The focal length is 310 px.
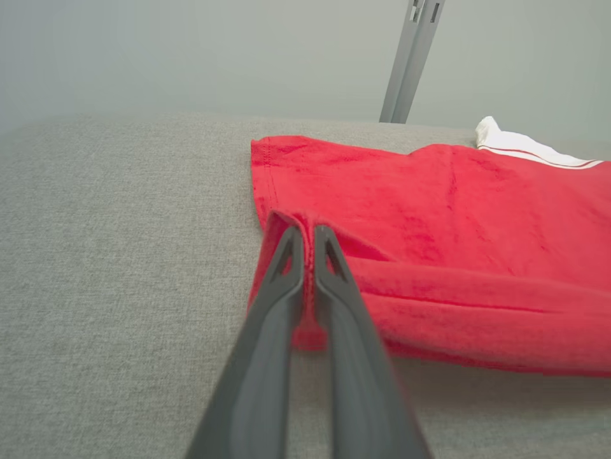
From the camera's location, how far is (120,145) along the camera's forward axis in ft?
1.00

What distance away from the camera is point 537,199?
28.6cm

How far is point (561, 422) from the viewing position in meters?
0.16

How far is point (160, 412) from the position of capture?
0.14 m

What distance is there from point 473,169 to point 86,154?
385 mm

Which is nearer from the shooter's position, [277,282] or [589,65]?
[277,282]

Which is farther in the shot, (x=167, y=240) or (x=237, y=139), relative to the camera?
(x=237, y=139)

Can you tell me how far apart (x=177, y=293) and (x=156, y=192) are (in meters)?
0.10

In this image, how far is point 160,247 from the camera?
8.20 inches

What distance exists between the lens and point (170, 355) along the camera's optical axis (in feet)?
0.52

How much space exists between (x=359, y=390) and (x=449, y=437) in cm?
12.9

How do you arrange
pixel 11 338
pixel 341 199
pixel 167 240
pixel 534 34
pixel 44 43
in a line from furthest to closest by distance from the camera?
pixel 534 34, pixel 44 43, pixel 341 199, pixel 167 240, pixel 11 338

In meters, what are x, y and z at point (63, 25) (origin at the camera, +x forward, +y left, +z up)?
(0.540, 0.459, 0.387)

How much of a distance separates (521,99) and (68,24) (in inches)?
39.93

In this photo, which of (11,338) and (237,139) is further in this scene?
(237,139)

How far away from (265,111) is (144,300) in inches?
23.69

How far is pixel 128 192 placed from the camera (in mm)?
248

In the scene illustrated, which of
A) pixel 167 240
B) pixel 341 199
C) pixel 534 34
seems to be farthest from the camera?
pixel 534 34

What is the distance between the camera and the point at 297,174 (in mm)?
278

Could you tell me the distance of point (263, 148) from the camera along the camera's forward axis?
29.6 centimetres

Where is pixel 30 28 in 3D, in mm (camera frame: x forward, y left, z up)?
(534, 522, 381)

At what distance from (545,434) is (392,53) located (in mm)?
692

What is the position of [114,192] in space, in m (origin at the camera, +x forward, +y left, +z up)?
(0.247, 0.156, 0.031)
